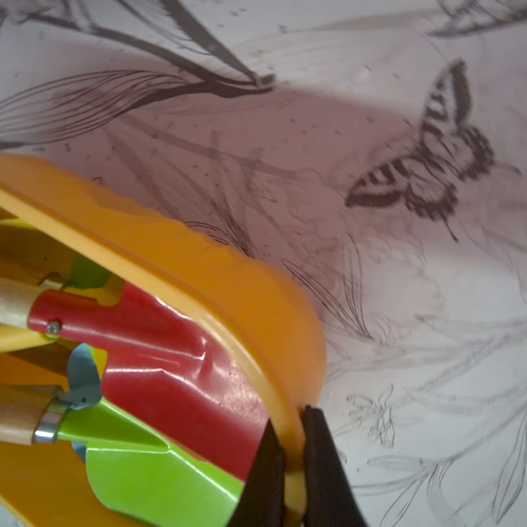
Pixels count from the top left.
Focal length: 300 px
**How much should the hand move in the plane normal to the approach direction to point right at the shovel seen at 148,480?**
left: 0.071 metres, down: 0.065 metres

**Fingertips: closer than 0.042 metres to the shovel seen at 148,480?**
no

